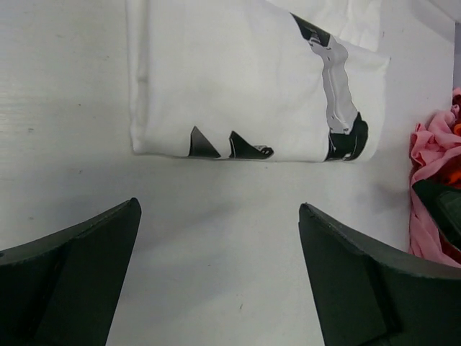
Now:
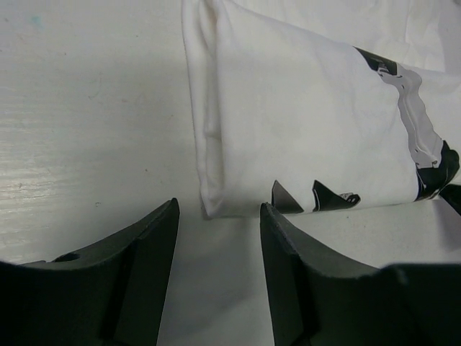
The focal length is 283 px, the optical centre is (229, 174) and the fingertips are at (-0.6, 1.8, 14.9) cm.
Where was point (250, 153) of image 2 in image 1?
[172, 100]
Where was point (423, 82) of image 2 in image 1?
[349, 57]
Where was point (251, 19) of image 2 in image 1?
out of view
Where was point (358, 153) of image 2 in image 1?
[276, 112]
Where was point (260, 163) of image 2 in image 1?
[181, 110]
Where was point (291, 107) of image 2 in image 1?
[216, 62]
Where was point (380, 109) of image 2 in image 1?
[304, 75]
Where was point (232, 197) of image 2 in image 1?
[153, 137]
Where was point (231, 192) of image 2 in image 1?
[153, 133]
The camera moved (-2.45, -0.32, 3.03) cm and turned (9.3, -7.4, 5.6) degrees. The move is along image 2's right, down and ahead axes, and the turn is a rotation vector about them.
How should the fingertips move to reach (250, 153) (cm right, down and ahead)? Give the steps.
In image 1: (172, 100)
Lens distortion: small
Without the rotation = (172, 100) rotated by (-9.3, 7.4, -5.6) degrees = (206, 152)
Parallax in x = 206 - 250 = -44 px
Pixels from centre = 206 - 229 = -23 px
Depth = (focal length × move right - pixels from centre × move ahead) / parallax = (283 × (-2.45) - (-23) × 3.03) / (-44) = (-693.35 - (-69.69)) / (-44) = -623.66 / (-44) = 14.2 cm
Right of the camera = (x - centre x) × depth / focal length = (250 - 229) × 14.2 / 283 = 1.1 cm
Down from the camera = (y - centre y) × depth / focal length = (153 - 174) × 14.2 / 283 = -1.1 cm
Offset = (right, down, depth) - fingertips = (1.1, -1.1, 14.2) - (-0.6, 1.8, 14.9) = (1.7, -2.9, -0.7) cm
If I closed now, would that point be between the fingertips? no
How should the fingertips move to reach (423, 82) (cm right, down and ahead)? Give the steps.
In image 1: (349, 57)
Lens distortion: small
Without the rotation = (349, 57) rotated by (-9.3, 7.4, -5.6) degrees = (376, 90)
Parallax in x = 376 - 423 = -47 px
Pixels from centre = 376 - 229 = 147 px
Depth = (focal length × move right - pixels from centre × move ahead) / parallax = (283 × (-2.45) - 147 × 3.03) / (-47) = (-693.35 - 445.41) / (-47) = -1138.76 / (-47) = 24.2 cm
Right of the camera ≈ 16.8 cm
Down from the camera ≈ -8.0 cm
Offset = (right, down, depth) - fingertips = (16.8, -8.0, 24.2) - (-0.6, 1.8, 14.9) = (17.4, -9.8, 9.3) cm
If I closed now, would that point be between the fingertips? no
